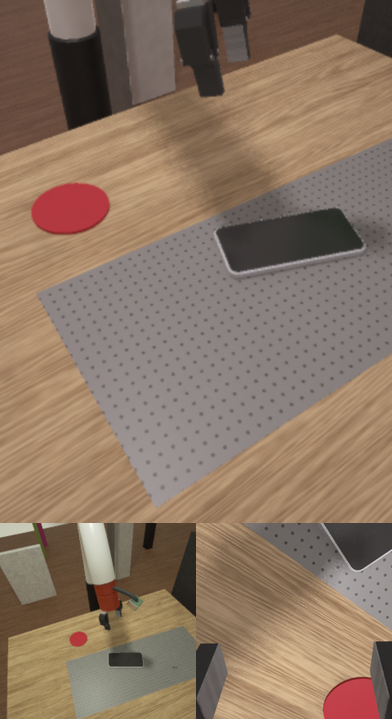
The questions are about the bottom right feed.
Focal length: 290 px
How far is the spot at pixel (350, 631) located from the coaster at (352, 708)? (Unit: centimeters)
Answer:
Approx. 10.0 centimeters
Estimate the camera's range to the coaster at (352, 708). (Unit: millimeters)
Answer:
Approx. 341 millimeters
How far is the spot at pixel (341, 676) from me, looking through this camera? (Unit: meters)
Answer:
Approx. 0.329 meters
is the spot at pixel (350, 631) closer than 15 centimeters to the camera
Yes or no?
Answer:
No
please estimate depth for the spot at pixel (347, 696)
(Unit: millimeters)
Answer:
Approx. 334 millimeters
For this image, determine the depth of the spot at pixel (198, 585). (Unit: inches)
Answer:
Approx. 11.4 inches
